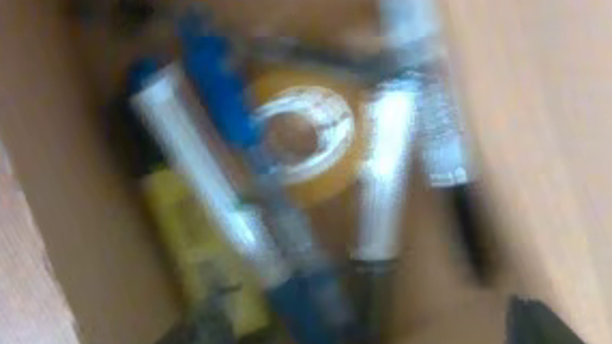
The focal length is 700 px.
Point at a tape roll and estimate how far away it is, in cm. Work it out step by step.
Pixel: (310, 119)
Endpoints: (295, 71), (345, 188)
Size in the image = √((345 − 295)² + (188 − 71)²) = 127 px
Actual size ≈ 5.3 cm
Depth = focal length × actual size / size in the image = 700 × 5.3 / 127 = 29.2 cm
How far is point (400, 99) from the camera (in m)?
0.279
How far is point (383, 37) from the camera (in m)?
0.291
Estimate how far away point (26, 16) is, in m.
0.224
